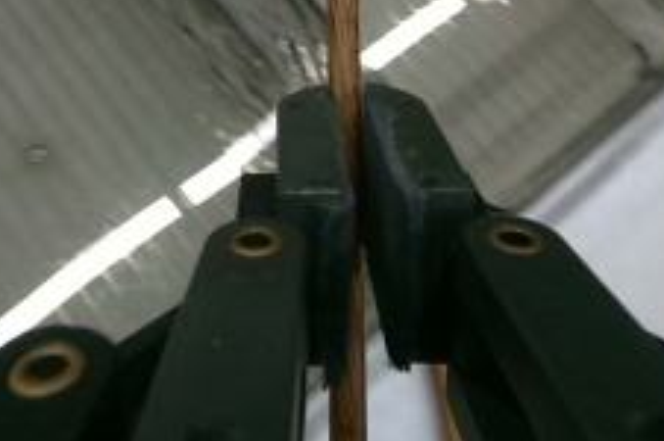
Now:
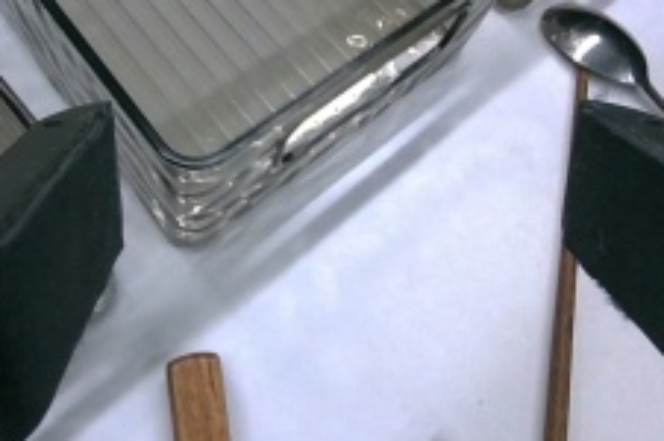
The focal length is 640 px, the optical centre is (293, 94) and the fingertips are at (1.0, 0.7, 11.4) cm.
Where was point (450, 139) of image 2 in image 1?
[645, 153]
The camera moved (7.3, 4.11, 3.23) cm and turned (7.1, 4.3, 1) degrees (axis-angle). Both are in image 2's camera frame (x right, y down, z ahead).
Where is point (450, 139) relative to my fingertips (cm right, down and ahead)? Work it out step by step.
Same point in image 1: (645, 153)
Lens distortion: small
With the camera's turn undone = (645, 153) rotated by (-7.1, -4.3, -1) degrees = (592, 225)
Shift in x = 592 - 450 = 142 px
Pixels from centre = 592 - 293 = 299 px
Depth = (focal length * move right - pixels from centre * move ahead) / shift = (640 * 7.3 - 299 * 3.23) / 142 = (4672 - 965.77) / 142 = 3706.23 / 142 = 26.1 cm
Right of the camera = (x - centre x) * depth / focal length = (450 - 293) * 26.1 / 640 = 6.4 cm
Down from the camera = (y - centre y) * depth / focal length = (139 - 94) * 26.1 / 640 = 1.8 cm
From the fingertips = (right, down, depth) - fingertips = (6.4, 1.8, 26.1) - (1.0, 0.7, 11.4) = (5.4, 1.1, 14.7) cm
Would closing now pinch that exact spot? no
